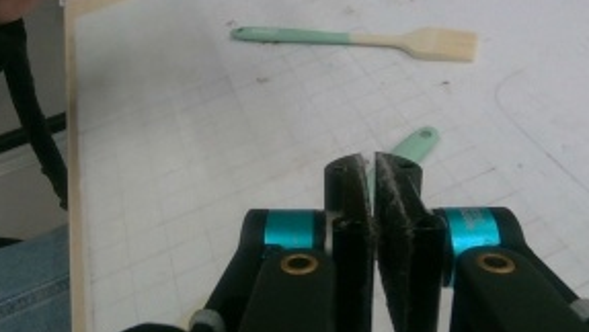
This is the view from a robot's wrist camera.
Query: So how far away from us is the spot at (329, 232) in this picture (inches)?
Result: approximately 3.1 inches
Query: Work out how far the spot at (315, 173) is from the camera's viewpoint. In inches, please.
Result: approximately 10.9 inches
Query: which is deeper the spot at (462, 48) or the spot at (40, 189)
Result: the spot at (40, 189)
